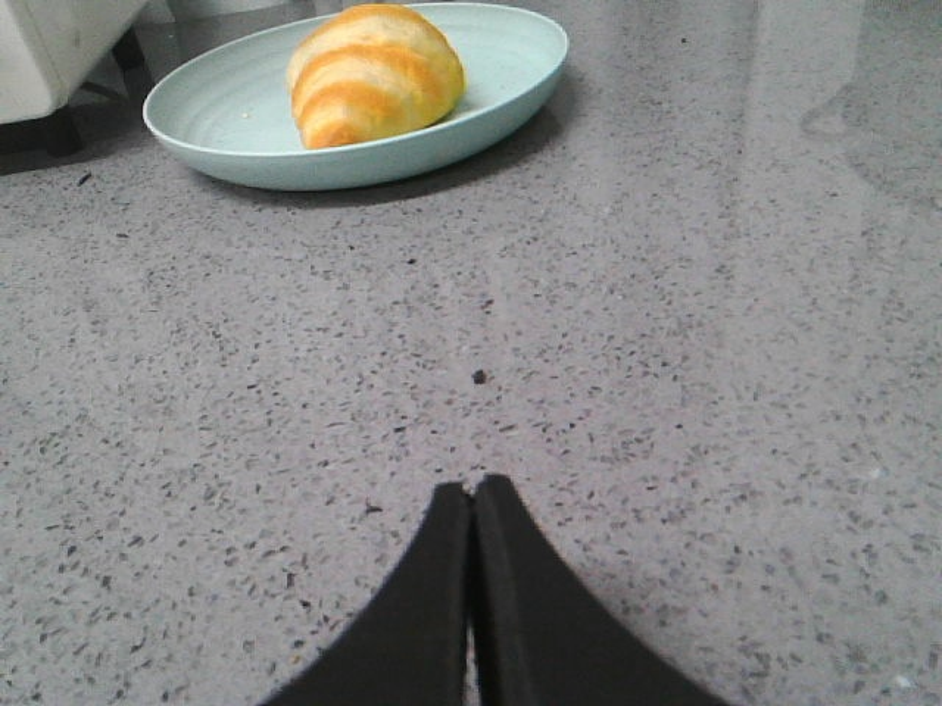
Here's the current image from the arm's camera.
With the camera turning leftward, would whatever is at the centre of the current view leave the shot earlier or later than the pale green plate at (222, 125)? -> earlier
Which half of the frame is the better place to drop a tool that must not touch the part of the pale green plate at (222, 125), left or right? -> right
